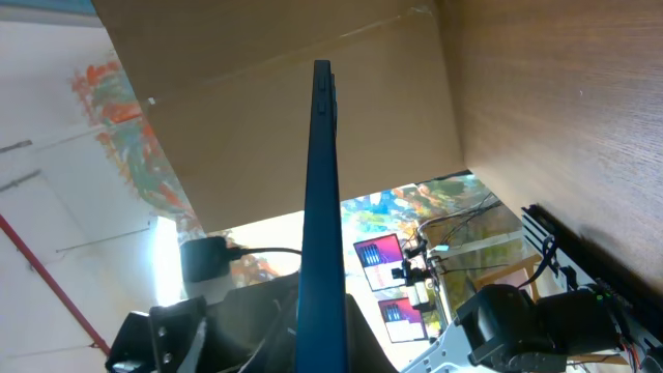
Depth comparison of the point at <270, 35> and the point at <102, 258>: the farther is the point at <102, 258>.
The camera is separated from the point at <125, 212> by 305 cm.
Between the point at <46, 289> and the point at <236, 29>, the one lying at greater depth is the point at <46, 289>.
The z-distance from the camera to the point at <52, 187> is 292 cm.
